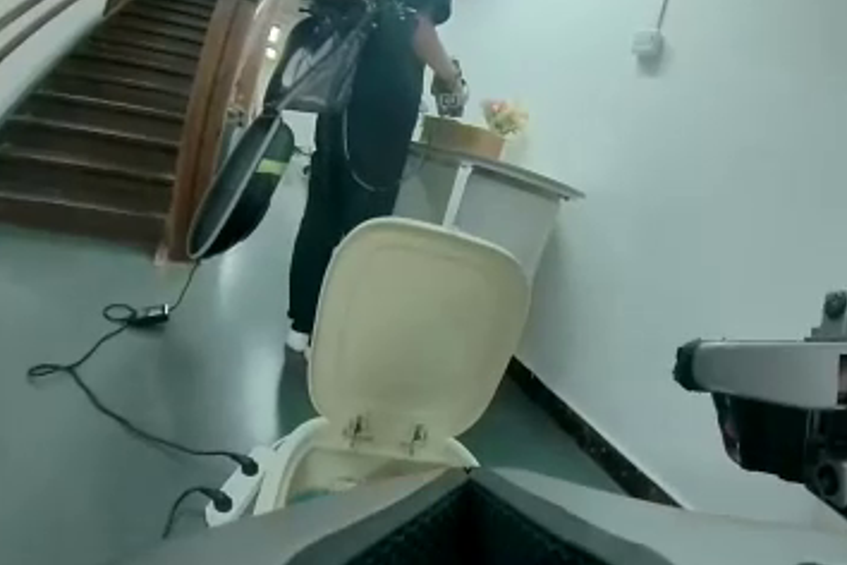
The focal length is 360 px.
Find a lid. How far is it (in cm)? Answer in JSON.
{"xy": [419, 317], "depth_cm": 33.8}
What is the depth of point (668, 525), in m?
0.063
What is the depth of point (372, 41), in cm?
78.3
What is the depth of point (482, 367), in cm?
37.3
